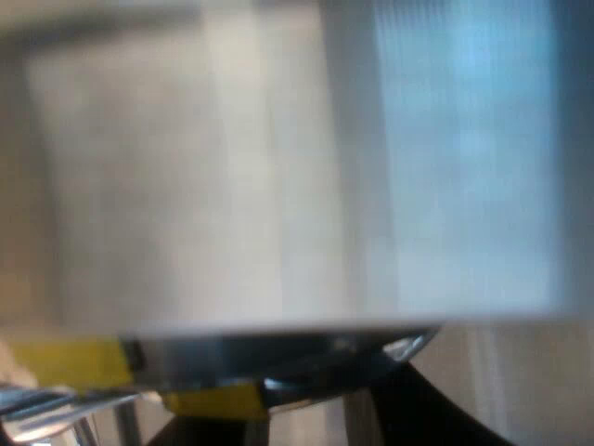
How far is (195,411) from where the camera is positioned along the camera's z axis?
7.0 centimetres
